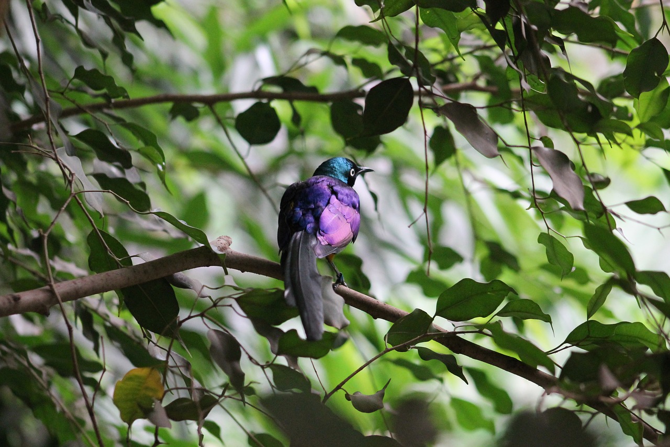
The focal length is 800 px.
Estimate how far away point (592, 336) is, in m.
0.853
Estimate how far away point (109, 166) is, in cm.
107.9
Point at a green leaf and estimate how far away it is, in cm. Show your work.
Position in the image: (613, 336)
Edges: (568, 334), (662, 339)
Apparent size = sqrt((662 - 568)^2 + (339 - 334)^2) = 94 px
Real size: about 10.0 cm
Depth = focal length * real size / apparent size = 800 * 10.0 / 94 = 85.1 cm
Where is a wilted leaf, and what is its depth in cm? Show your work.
Position in the image: (227, 356)
Edges: (214, 329), (243, 394)
Apparent size = sqrt((243 - 214)^2 + (394 - 329)^2) = 71 px
Real size: about 7.8 cm
Depth = focal length * real size / apparent size = 800 * 7.8 / 71 = 87.9 cm
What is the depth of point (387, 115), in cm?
92.7
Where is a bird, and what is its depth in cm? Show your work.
Position in the image: (317, 235)
Edges: (308, 339), (335, 157)
Apparent size = sqrt((335 - 308)^2 + (339 - 157)^2) = 184 px
Real size: about 25.7 cm
Depth = focal length * real size / apparent size = 800 * 25.7 / 184 = 111.7 cm
